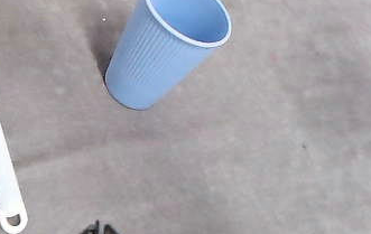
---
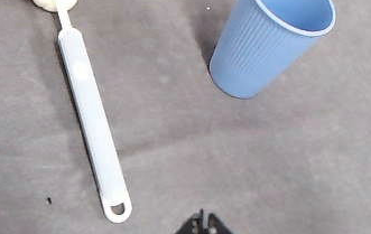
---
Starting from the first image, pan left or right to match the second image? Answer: left
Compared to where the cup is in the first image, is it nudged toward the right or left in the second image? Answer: right
